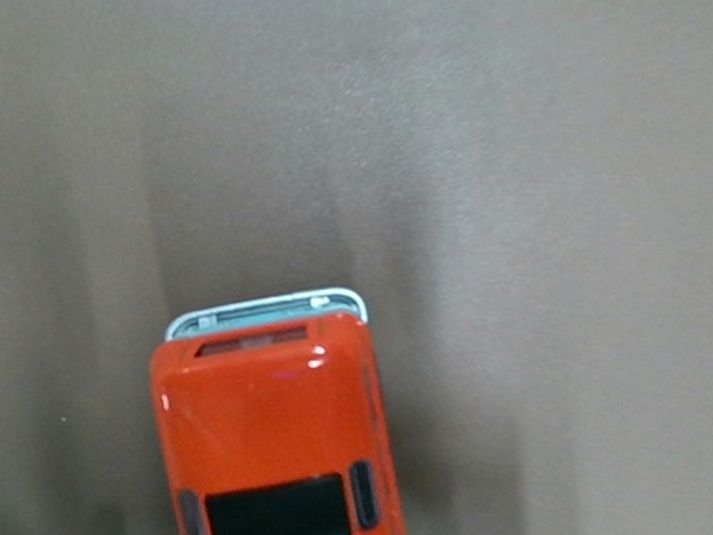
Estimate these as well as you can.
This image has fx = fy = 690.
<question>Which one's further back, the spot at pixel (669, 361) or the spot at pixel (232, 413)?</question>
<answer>It's the spot at pixel (669, 361).</answer>
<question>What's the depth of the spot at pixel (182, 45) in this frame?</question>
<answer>Somewhere near 172 mm.</answer>
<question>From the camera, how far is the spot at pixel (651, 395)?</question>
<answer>The depth is 184 mm.</answer>
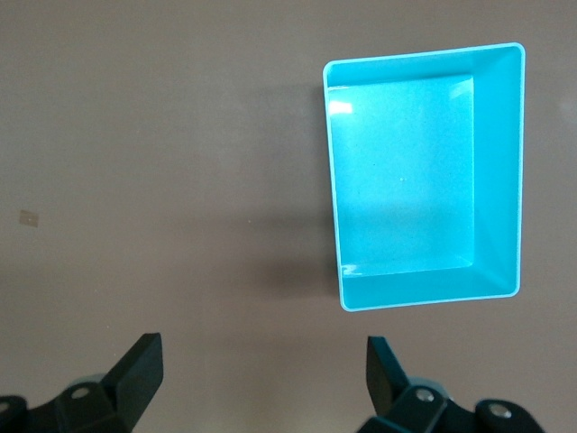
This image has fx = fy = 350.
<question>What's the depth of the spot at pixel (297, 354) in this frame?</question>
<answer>Somewhere near 584 mm.</answer>
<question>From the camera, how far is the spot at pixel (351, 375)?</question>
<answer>The depth is 590 mm.</answer>
